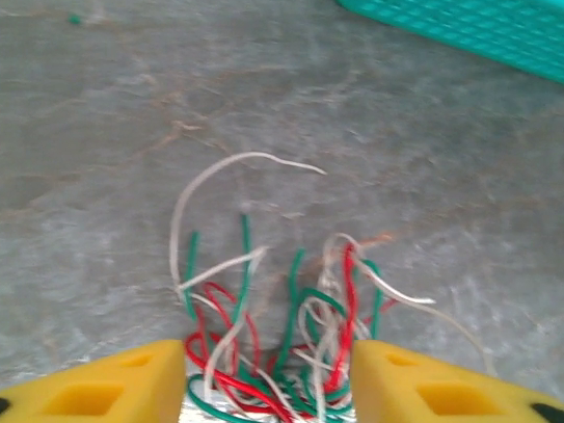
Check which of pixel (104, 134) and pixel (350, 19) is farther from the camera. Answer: The more distant is pixel (350, 19).
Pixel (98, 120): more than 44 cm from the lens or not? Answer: No
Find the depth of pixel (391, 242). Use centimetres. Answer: About 24.0 cm from the camera.
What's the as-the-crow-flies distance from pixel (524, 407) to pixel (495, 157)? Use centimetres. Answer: I get 23.2 cm.
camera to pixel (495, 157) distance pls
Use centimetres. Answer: Its depth is about 26.5 cm.
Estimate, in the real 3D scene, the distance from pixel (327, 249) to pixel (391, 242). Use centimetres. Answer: 4.0 cm or so.
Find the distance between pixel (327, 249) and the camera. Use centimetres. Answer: Estimated at 22.8 cm.
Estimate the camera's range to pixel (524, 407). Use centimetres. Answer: Approximately 6.5 cm.
